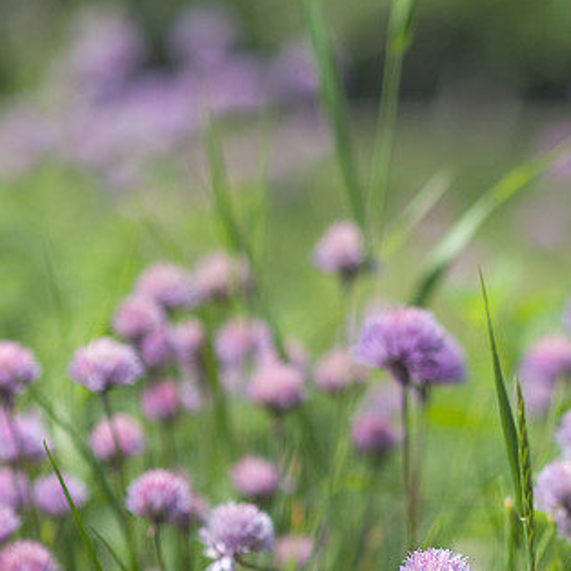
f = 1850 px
distance from the lavender flower globe at (x=410, y=348) to the surface at (x=37, y=495) is roughly 155 millimeters
The camera depth at the lavender flower globe at (x=410, y=348) is 560 millimeters.
The image puts the surface at (x=37, y=495) at a depth of 628 millimeters.
